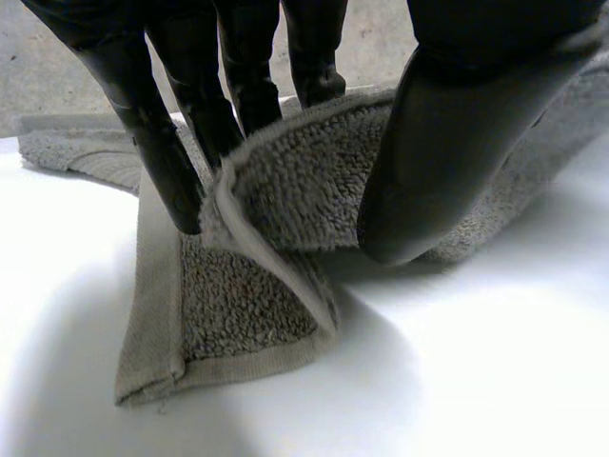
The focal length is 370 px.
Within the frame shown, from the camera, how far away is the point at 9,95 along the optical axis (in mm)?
511

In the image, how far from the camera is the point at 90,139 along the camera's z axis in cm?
30.0

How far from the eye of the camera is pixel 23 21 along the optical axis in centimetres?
49.3

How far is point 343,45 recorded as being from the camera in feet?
2.532

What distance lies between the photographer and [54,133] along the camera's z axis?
31.2cm

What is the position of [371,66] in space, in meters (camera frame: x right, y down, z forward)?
(0.148, -0.370, 0.830)

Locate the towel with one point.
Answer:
[294,181]

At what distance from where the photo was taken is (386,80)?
86.9cm

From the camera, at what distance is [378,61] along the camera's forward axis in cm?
83.6

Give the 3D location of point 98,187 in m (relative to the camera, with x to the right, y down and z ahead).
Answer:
(-0.147, -0.032, 0.263)

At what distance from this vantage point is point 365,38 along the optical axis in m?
0.797
